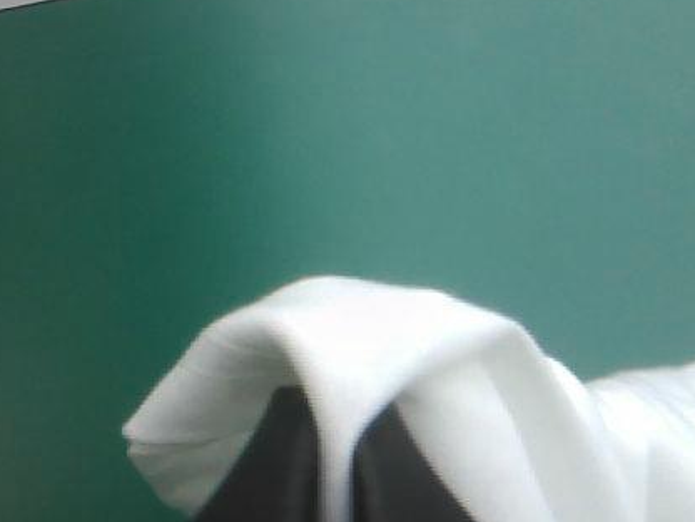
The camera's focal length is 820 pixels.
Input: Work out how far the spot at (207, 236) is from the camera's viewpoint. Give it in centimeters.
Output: 31.4 cm
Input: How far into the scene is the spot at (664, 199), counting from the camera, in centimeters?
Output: 30.7 cm
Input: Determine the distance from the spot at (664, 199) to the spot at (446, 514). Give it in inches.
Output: 9.9 in
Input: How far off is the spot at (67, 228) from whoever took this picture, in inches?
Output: 12.7 in
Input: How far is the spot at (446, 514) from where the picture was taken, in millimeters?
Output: 84 mm
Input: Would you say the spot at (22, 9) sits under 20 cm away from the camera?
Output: no
